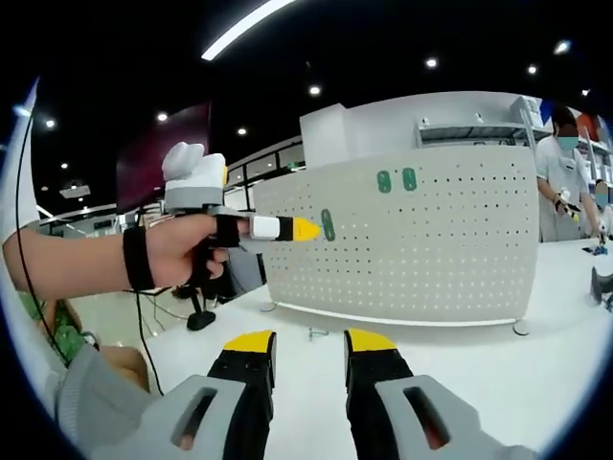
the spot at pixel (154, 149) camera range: 24 inches
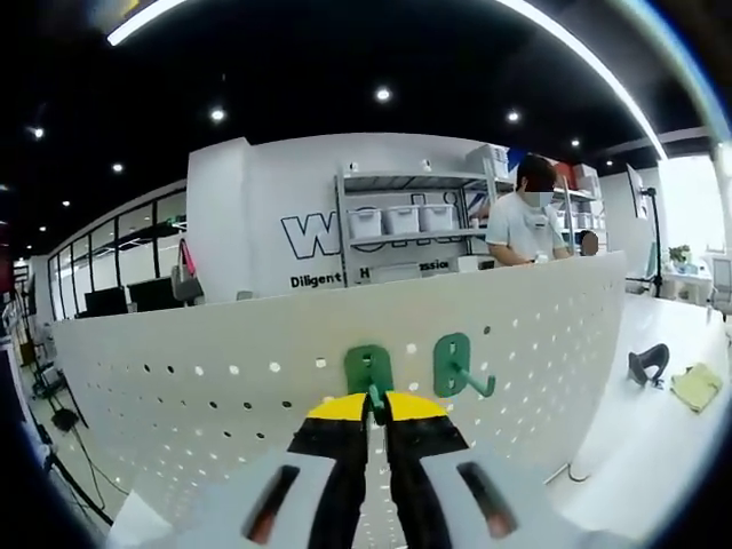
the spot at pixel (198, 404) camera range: 4 inches
